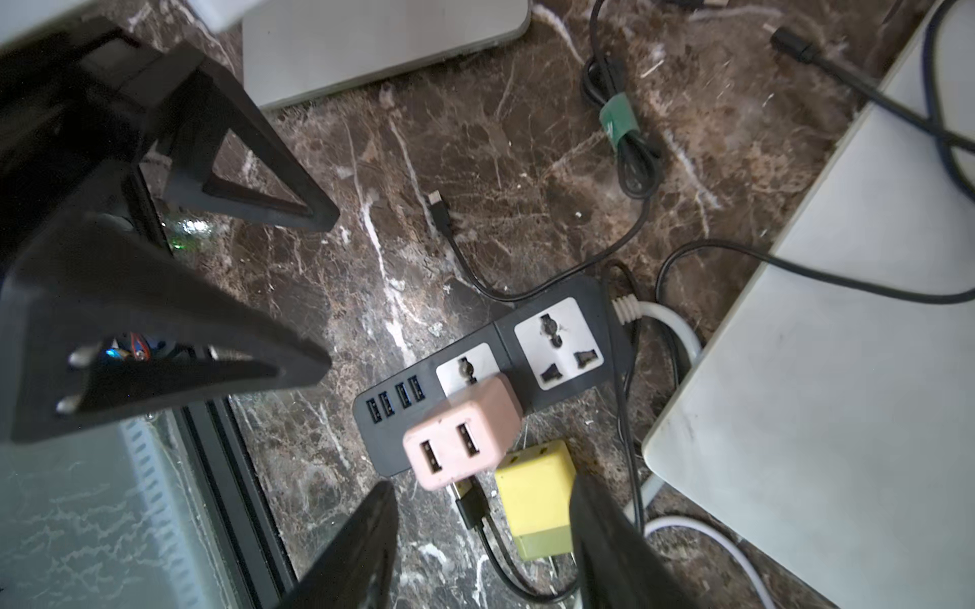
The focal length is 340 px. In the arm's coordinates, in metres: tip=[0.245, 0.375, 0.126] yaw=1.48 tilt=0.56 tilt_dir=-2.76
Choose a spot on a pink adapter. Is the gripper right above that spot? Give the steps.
Pink adapter: at (464, 432)
Going straight down, the gripper lands at: (520, 435)
Gap right in the image ≈ -0.020 m
Gap up in the image ≈ 0.003 m
Image right, in the arm's axes = (cos(yaw), sin(yaw)) = (cos(1.48), sin(1.48)) = (0.091, 0.996)
Image up, in the arm's axes = (-sin(yaw), cos(yaw)) = (-0.996, 0.091)
Move = gap right × image right + gap up × image up = -0.020 × (0.091, 0.996) + 0.003 × (-0.996, 0.091) = (-0.005, -0.020) m
Target = tip + move = (0.245, 0.375) + (-0.005, -0.020) = (0.240, 0.355) m
Distance to move = √((-0.005)² + (-0.020)²) = 0.021 m
Lined up (within 0.02 m)? 0.021 ≥ 0.02, so no
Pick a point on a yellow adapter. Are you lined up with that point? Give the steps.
Yellow adapter: at (538, 496)
Going straight down, the gripper lands at: (520, 435)
Gap right in the image ≈ 0.003 m
Gap up in the image ≈ -0.040 m
Image right, in the arm's axes = (cos(yaw), sin(yaw)) = (cos(1.48), sin(1.48)) = (0.091, 0.996)
Image up, in the arm's axes = (-sin(yaw), cos(yaw)) = (-0.996, 0.091)
Move = gap right × image right + gap up × image up = 0.003 × (0.091, 0.996) + (-0.040) × (-0.996, 0.091) = (0.040, -0.001) m
Target = tip + move = (0.245, 0.375) + (0.040, -0.001) = (0.285, 0.374) m
Distance to move = √(0.040² + (-0.001)²) = 0.040 m
Lined up (within 0.02 m)? 0.040 ≥ 0.02, so no
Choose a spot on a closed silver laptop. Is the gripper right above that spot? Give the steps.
Closed silver laptop: at (385, 47)
Going straight down, the gripper lands at: (520, 435)
Gap right in the image ≈ -0.095 m
Gap up in the image ≈ 0.206 m
Image right, in the arm's axes = (cos(yaw), sin(yaw)) = (cos(1.48), sin(1.48)) = (0.091, 0.996)
Image up, in the arm's axes = (-sin(yaw), cos(yaw)) = (-0.996, 0.091)
Move = gap right × image right + gap up × image up = -0.095 × (0.091, 0.996) + 0.206 × (-0.996, 0.091) = (-0.214, -0.076) m
Target = tip + move = (0.245, 0.375) + (-0.214, -0.076) = (0.031, 0.299) m
Distance to move = √((-0.214)² + (-0.076)²) = 0.227 m
Lined up (within 0.02 m)? 0.227 ≥ 0.02, so no
